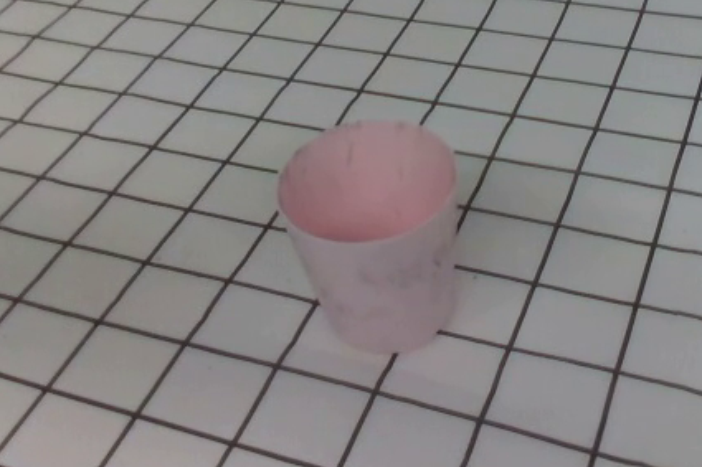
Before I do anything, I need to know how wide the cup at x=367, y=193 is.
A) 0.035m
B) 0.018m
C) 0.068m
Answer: C
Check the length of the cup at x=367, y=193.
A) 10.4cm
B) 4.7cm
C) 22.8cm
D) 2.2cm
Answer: A
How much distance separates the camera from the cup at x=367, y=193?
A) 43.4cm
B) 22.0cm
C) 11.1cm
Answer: A
